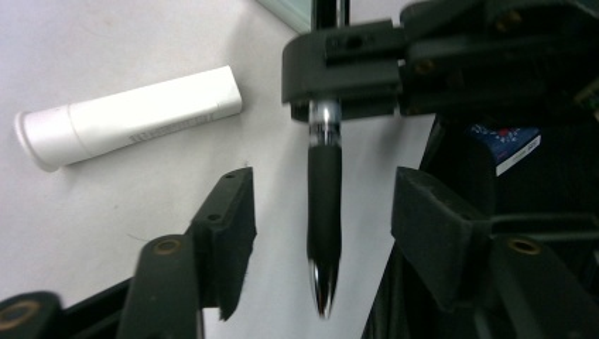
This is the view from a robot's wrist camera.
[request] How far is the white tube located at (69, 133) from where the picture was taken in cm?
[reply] 12.6 cm
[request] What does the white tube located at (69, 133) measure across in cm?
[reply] 2.2 cm
